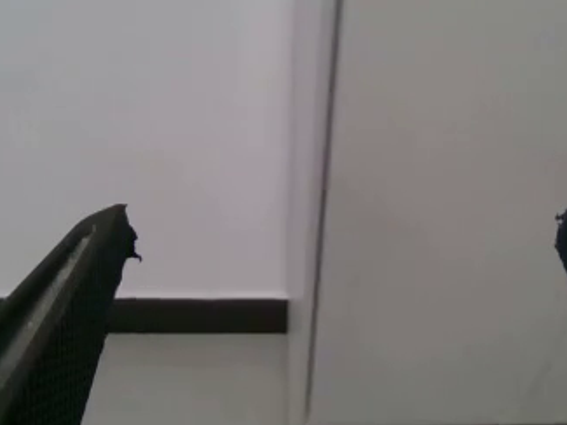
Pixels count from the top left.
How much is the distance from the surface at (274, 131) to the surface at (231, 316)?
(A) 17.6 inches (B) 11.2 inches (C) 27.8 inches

(B)

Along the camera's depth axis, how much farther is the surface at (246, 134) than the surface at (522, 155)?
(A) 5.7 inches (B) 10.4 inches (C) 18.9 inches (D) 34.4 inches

(B)

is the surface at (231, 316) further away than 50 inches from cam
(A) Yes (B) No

(B)

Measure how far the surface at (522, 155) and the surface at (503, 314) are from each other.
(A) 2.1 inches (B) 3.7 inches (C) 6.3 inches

(C)

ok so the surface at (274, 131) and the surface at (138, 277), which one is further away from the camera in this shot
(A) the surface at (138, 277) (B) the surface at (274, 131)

(A)

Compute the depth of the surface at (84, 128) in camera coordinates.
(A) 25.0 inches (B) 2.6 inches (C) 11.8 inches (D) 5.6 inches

(A)

